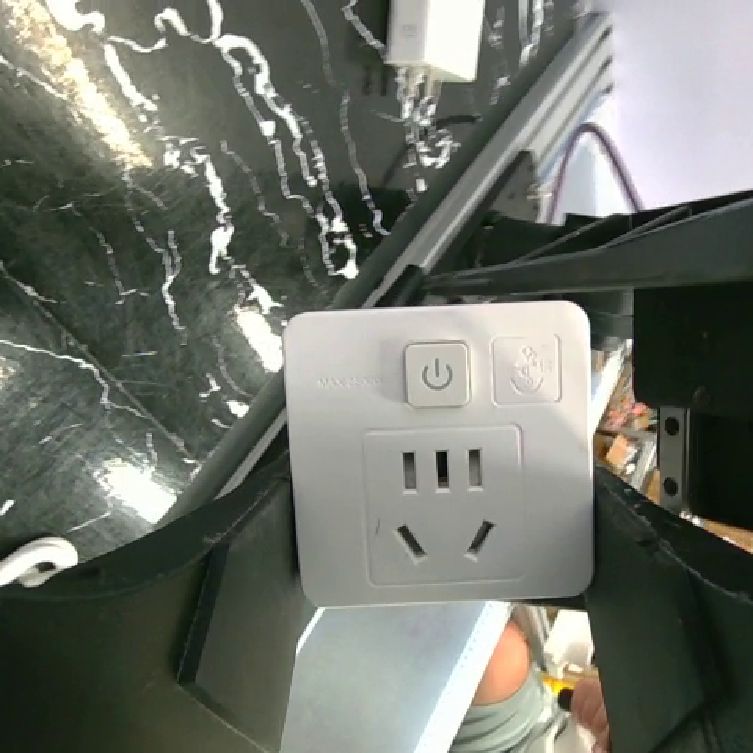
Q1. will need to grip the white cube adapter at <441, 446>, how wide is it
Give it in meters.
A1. 0.057 m.

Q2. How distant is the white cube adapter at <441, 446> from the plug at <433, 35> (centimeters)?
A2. 28.8 cm.

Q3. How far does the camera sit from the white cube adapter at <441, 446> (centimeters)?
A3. 11.5 cm.

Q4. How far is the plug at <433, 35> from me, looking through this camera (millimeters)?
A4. 325 mm.

